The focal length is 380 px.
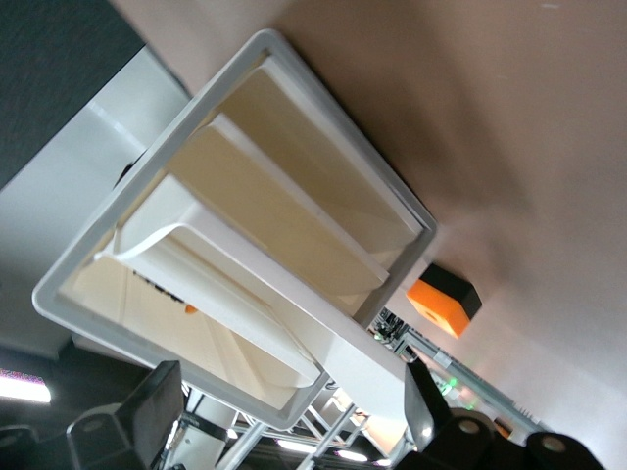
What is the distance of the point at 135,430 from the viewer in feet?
0.38

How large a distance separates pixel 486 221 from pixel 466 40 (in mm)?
192

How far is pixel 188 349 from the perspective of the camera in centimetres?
38.9

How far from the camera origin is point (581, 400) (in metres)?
0.63

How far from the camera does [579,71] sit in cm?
17.2

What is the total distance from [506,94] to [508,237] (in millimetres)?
171

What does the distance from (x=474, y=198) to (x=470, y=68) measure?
140mm

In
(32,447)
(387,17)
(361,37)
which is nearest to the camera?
(32,447)

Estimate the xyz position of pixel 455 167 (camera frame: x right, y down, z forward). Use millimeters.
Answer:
(115, -59, 314)

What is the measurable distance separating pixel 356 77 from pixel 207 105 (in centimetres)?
12.2

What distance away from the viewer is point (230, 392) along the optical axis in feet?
1.24

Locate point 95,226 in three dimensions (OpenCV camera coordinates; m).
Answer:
(-0.169, -0.010, 0.288)

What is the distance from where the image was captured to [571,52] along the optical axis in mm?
167

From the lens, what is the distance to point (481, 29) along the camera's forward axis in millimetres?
189

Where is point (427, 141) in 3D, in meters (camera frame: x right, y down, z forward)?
(0.090, -0.080, 0.309)

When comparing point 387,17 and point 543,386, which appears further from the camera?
point 543,386

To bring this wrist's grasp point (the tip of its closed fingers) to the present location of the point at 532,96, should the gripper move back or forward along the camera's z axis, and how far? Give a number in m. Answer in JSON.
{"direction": "forward", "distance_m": 0.036}

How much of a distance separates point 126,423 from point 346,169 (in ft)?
1.12

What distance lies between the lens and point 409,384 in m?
0.14

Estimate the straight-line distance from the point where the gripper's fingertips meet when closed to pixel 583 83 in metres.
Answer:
0.19

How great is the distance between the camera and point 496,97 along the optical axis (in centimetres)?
21.9

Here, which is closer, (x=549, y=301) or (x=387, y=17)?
(x=387, y=17)

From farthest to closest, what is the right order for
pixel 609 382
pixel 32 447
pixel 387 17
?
pixel 609 382
pixel 387 17
pixel 32 447

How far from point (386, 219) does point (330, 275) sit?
99 mm

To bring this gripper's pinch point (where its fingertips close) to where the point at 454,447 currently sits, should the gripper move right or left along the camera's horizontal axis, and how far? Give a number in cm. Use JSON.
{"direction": "right", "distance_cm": 4.5}

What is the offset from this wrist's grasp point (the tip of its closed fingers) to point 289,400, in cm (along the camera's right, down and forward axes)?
(-2.1, 12.5, 27.3)

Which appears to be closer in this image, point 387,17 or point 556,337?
point 387,17
